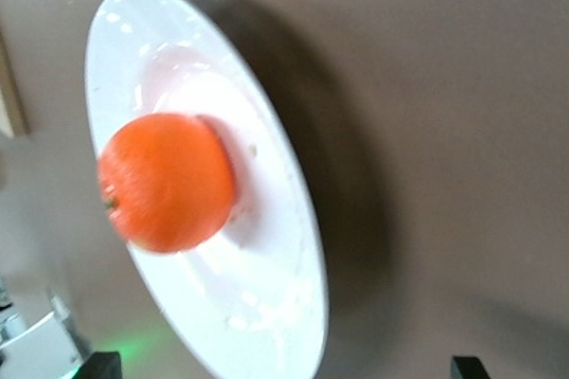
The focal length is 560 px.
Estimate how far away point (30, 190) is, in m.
0.684
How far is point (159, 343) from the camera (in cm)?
49.0
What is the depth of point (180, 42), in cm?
25.7
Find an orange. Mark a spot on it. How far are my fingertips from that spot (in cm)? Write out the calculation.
Where the fingertips would meet: at (291, 368), depth ≈ 16.4 cm
Orange: at (167, 182), depth ≈ 25.6 cm
Forward = object depth - fingertip depth = 25.6 - 16.4 = 9.2 cm
Right of the fingertips ≈ -6.3 cm
Down from the fingertips ≈ -5.2 cm
Distance = √(forward² + right² + down²) = √(9.2² + (-6.3)² + (-5.2)²) = 12.3 cm
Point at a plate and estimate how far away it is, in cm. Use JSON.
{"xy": [283, 314], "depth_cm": 26.2}
